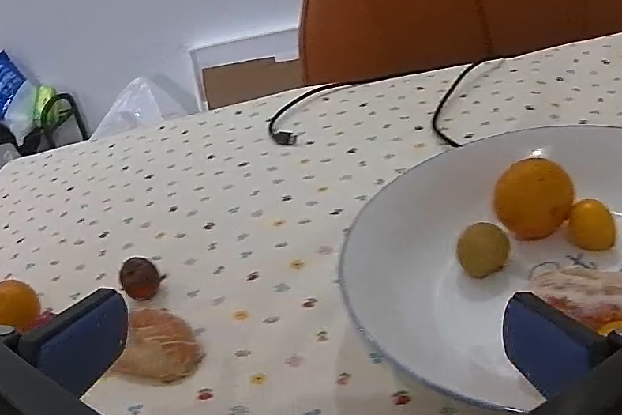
If I tell a helper to swap the green fruit at column 483, row 250 with the small orange fruit at column 592, row 223, in which direction would they carry the green fruit at column 483, row 250 across the image, left or right? Answer: right
To hold on to the green fruit at column 483, row 250 with a single half-width crop, which side should I cut away, right or left? Answer: left
